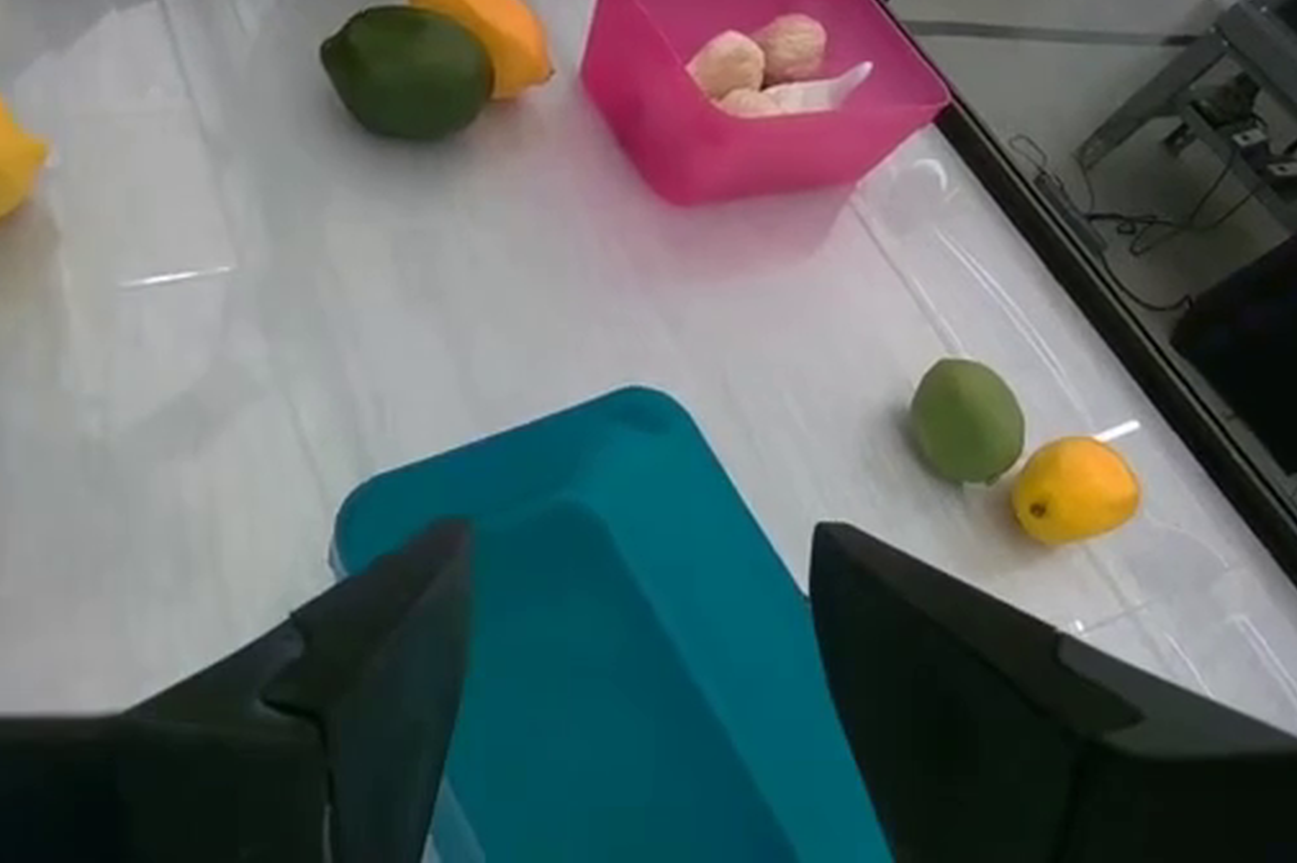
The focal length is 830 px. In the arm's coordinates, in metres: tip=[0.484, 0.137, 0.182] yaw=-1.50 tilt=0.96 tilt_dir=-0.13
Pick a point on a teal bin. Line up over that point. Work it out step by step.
Teal bin: at (607, 633)
Where the gripper would land: (443, 775)
Gap right in the image ≈ 0.057 m
Gap up in the image ≈ 0.051 m
Image right, in the arm's axes = (cos(yaw), sin(yaw)) = (cos(-1.50), sin(-1.50)) = (0.071, -0.997)
Image up, in the arm's axes = (-sin(yaw), cos(yaw)) = (0.997, 0.071)
Move = gap right · image right + gap up · image up = 0.057 · (0.071, -0.997) + 0.051 · (0.997, 0.071) = (0.055, -0.053) m
Goal = tip + move = (0.484, 0.137) + (0.055, -0.053) = (0.539, 0.084) m
Distance to move = √(0.055² + (-0.053)²) = 0.076 m
Lined up already (within 0.02 m)? 0.076 ≥ 0.02, so no
